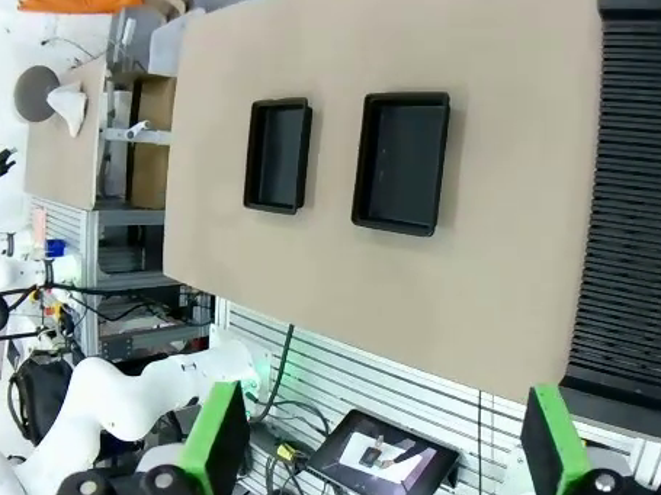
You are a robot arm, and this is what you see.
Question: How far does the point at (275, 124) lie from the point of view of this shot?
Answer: 90.0 centimeters

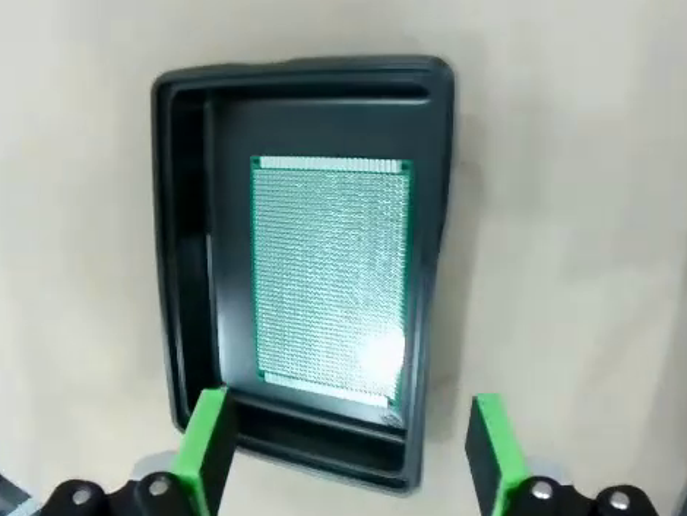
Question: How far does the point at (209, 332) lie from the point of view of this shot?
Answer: 27.7 centimeters

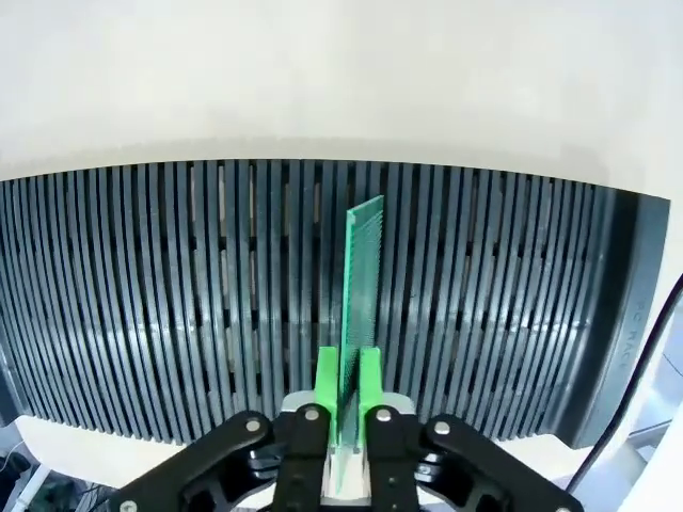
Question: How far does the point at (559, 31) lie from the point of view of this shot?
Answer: 17.9 centimeters

